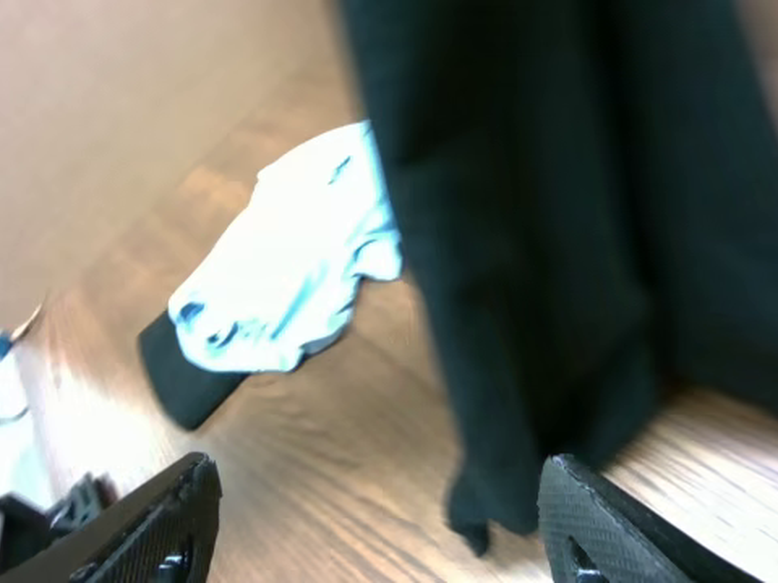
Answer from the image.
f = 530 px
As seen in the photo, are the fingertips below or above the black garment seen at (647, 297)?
below
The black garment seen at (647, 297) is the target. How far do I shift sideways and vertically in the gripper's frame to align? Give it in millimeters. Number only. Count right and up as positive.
(165, -68)
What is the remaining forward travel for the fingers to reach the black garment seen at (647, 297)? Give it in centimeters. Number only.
22.2
